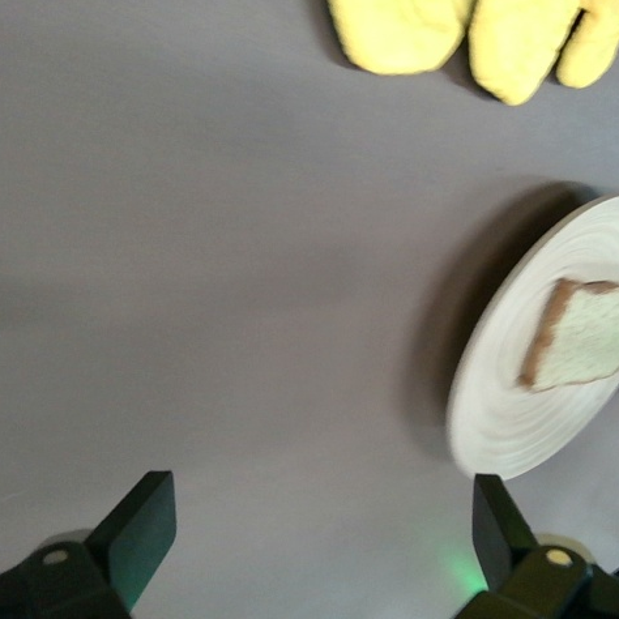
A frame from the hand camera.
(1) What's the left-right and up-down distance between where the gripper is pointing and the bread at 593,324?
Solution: 239 mm right; 21 mm up
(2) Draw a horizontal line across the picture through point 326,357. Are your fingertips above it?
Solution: no
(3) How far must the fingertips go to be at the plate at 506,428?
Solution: 372 mm
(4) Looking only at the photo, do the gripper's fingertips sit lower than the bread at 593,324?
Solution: yes
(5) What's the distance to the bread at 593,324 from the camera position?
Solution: 485 mm
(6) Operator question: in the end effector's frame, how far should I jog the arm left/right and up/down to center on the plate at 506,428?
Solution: 158 mm right; 82 mm down
